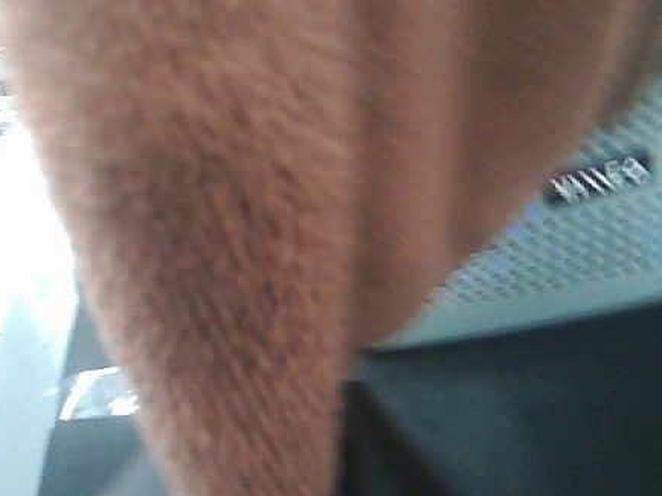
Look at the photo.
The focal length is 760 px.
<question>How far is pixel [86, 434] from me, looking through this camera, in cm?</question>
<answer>48.7 cm</answer>
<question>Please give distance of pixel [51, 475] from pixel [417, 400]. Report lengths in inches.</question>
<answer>9.0 in</answer>
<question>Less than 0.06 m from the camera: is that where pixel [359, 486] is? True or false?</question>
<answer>False</answer>
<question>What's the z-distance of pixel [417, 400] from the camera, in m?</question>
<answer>0.439 m</answer>
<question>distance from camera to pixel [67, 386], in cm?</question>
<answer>53.5 cm</answer>
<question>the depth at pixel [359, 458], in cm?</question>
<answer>9.3 cm</answer>
